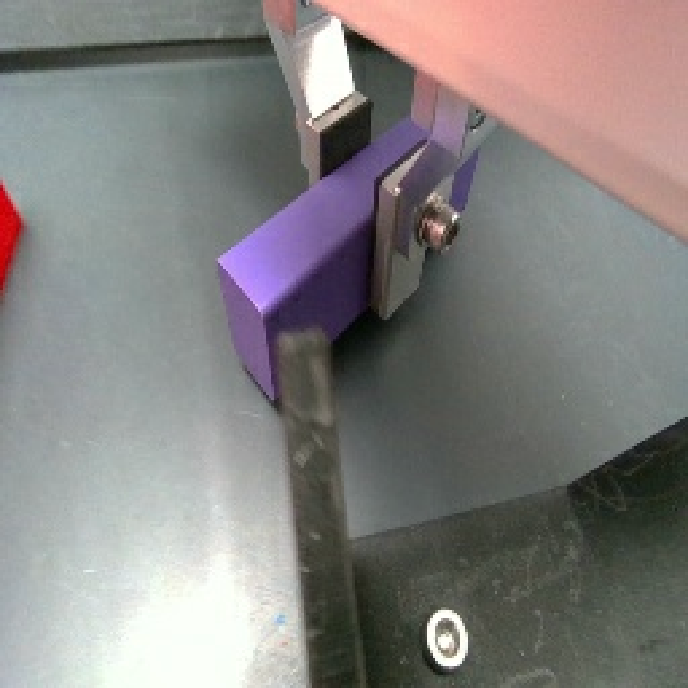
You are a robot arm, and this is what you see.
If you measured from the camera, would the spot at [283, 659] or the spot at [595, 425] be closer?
the spot at [283, 659]
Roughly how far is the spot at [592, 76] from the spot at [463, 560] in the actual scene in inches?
about 3.5 inches
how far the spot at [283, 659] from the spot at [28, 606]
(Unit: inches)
about 2.6 inches
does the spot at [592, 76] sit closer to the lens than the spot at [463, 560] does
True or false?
true
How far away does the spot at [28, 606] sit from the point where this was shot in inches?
about 4.2 inches
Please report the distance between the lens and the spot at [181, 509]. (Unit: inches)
about 4.7 inches
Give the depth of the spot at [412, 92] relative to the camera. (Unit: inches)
about 8.7 inches
